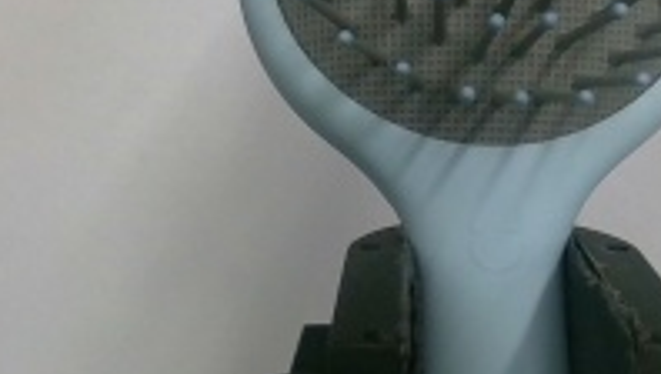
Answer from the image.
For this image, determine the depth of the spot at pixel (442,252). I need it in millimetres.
The camera is separated from the spot at pixel (442,252) by 90mm.
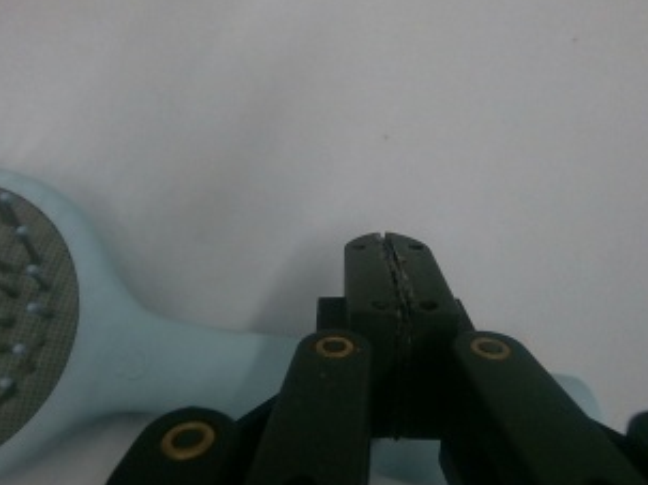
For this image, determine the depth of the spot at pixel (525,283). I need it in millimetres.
The camera is separated from the spot at pixel (525,283) by 127mm.
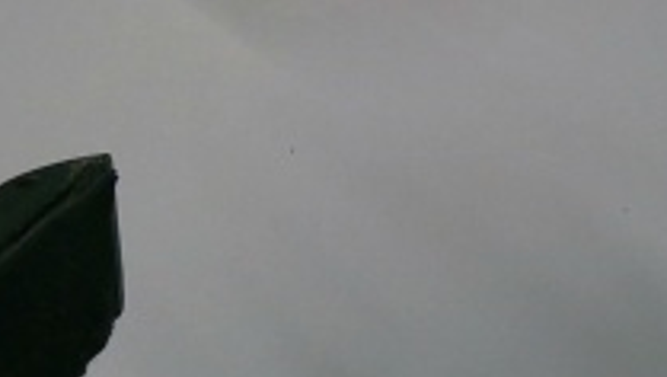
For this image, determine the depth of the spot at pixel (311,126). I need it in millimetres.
The camera is separated from the spot at pixel (311,126) by 235mm.
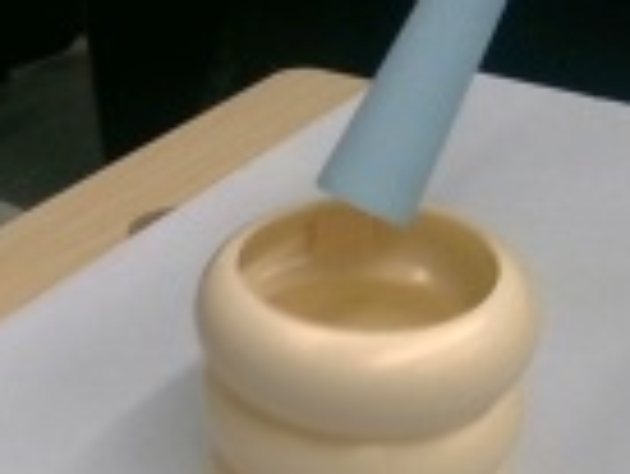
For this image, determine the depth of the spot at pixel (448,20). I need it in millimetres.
The camera is separated from the spot at pixel (448,20) by 308mm.
